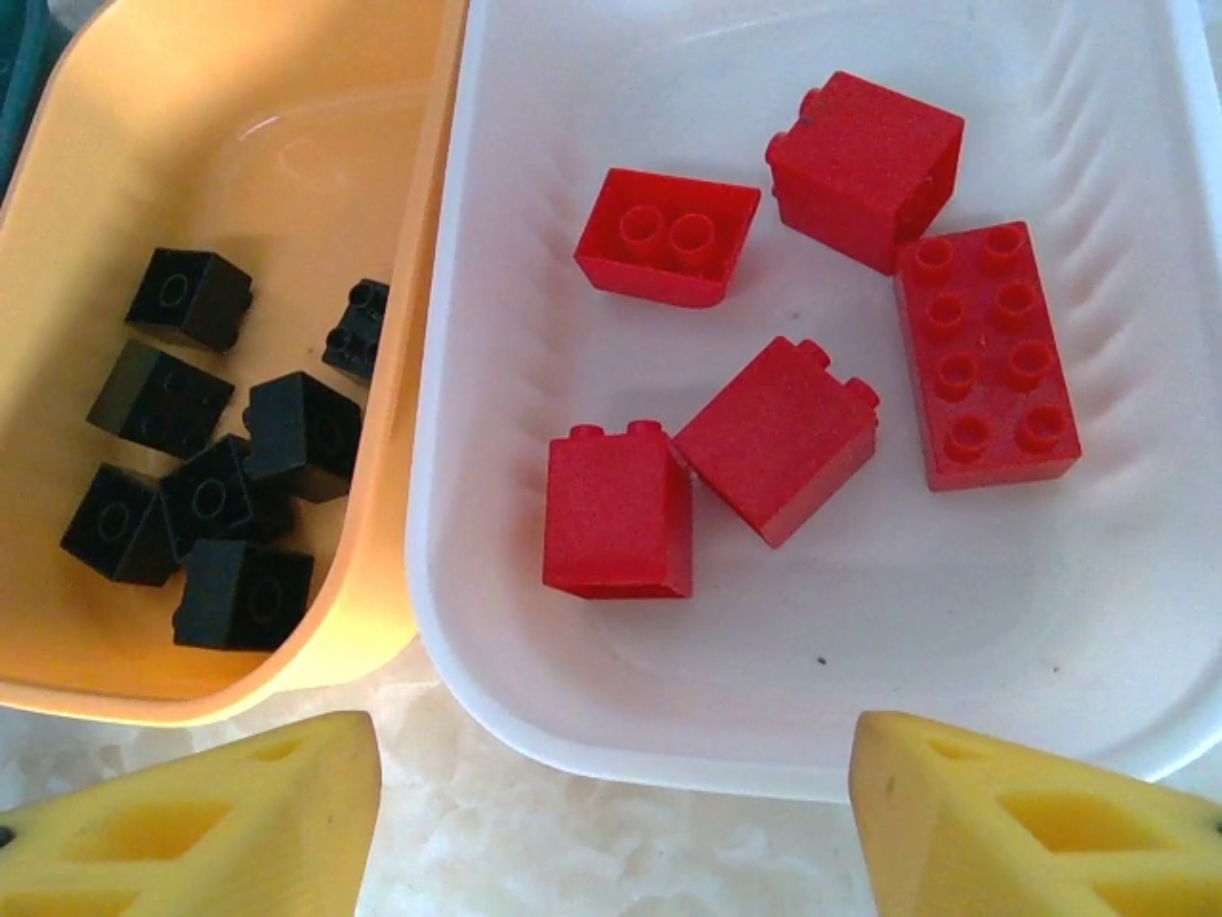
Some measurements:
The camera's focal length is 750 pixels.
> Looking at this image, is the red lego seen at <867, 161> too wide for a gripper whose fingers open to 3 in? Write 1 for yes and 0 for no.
0
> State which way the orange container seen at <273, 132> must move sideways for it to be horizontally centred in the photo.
right
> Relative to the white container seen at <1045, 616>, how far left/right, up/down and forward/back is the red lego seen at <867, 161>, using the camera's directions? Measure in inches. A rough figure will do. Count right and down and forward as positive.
[-2, -5, +0]
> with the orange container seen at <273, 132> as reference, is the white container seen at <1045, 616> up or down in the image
down
